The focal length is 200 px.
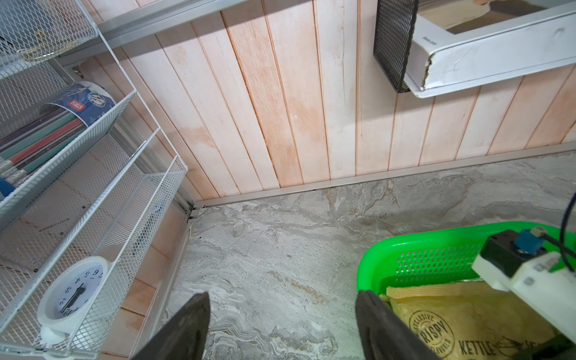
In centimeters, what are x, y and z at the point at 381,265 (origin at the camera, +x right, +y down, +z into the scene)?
(13.3, 10.3, 27.2)

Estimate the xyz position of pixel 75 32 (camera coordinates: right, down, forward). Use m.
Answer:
(-0.268, -0.184, 0.261)

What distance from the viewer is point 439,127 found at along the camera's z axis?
0.41 meters

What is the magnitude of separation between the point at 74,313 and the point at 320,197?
422 mm

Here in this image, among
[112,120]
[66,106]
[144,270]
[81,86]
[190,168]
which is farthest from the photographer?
[190,168]

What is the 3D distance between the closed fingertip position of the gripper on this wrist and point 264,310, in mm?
299

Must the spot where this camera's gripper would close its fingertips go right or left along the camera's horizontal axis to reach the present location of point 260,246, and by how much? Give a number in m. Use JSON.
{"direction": "left", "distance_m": 0.048}

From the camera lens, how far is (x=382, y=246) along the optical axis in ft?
0.90

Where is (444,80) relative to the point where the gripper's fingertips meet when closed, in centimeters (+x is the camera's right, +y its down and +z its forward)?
(15.9, -14.6, 10.3)

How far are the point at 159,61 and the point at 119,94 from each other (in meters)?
0.11

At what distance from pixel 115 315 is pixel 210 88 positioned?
36.7 cm

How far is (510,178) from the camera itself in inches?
14.83

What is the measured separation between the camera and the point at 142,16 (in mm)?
281

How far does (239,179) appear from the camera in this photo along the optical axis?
1.765 ft

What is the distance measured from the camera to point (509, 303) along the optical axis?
0.807ft

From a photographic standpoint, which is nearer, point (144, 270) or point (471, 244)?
point (471, 244)

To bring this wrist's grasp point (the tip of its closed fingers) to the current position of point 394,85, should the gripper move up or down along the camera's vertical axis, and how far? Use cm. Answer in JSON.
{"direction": "up", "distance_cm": 16.1}

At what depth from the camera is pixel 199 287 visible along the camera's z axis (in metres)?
0.41

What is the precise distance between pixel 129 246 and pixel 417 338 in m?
0.36

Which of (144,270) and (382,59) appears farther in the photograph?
(144,270)

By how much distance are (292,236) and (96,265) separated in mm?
321

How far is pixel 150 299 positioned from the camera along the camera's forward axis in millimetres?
452

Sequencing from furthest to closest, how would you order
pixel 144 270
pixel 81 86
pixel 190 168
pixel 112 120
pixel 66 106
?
pixel 190 168 > pixel 144 270 > pixel 112 120 > pixel 81 86 > pixel 66 106

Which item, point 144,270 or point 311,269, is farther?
point 144,270

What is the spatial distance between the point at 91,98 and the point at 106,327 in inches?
12.13

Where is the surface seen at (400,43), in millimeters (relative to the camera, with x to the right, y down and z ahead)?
(126, -141, 216)

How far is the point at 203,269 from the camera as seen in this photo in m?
0.43
